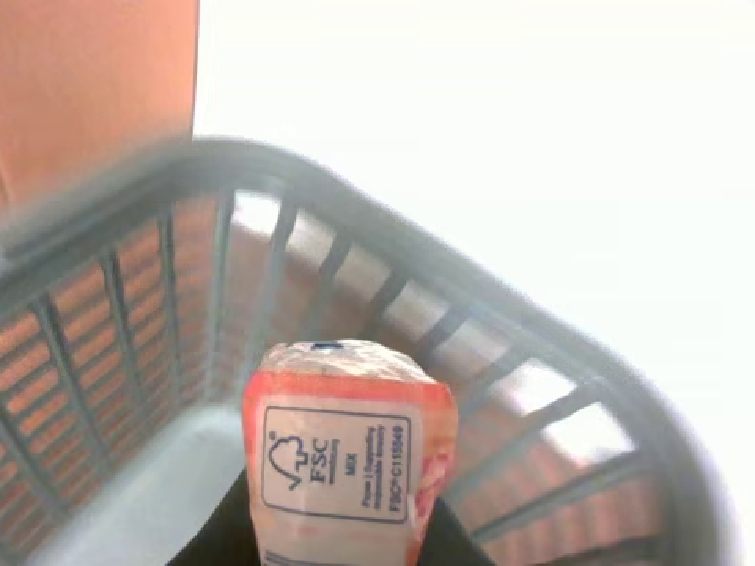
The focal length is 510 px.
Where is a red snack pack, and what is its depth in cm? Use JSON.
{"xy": [348, 415], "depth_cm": 6.2}
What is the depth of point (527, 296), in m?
0.253
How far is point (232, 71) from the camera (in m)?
0.509
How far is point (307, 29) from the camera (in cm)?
43.7
